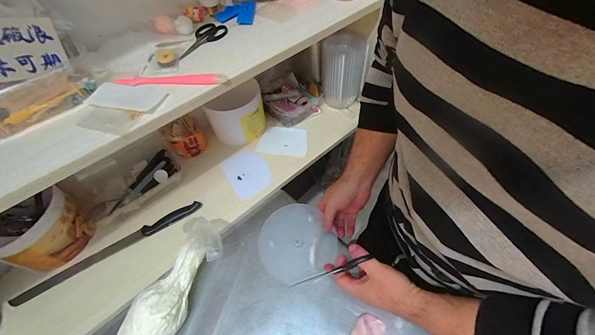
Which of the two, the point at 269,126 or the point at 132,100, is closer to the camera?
the point at 132,100

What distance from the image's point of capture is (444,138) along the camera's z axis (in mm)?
228

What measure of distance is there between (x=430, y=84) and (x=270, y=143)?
486mm

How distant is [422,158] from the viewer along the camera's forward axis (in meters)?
0.273

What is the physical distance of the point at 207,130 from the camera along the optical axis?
2.168 feet

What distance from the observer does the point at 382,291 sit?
0.352m

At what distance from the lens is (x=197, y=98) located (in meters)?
0.378

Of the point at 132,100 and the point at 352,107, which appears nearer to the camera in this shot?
the point at 132,100

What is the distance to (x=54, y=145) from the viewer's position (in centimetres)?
32.8

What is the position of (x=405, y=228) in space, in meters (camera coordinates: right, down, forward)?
(0.148, 0.083, 0.351)

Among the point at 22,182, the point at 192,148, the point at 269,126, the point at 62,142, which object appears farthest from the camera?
the point at 269,126

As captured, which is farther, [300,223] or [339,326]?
[300,223]

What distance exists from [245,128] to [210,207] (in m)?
0.206

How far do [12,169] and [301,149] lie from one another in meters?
0.489

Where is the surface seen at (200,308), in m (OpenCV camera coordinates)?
(-0.173, 0.252, 0.457)

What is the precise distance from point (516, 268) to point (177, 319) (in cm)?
45.8

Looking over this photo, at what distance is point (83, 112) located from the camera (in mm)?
359

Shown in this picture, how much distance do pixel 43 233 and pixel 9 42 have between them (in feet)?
1.008

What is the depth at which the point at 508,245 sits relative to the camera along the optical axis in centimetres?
20.8

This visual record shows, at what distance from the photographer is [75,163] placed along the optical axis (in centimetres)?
31.5

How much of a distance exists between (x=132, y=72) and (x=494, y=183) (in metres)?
0.495

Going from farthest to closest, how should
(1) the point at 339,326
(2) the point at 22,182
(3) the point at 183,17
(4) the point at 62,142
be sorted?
(3) the point at 183,17
(1) the point at 339,326
(4) the point at 62,142
(2) the point at 22,182

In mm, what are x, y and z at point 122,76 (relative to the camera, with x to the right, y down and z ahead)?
(-273, -143, 400)
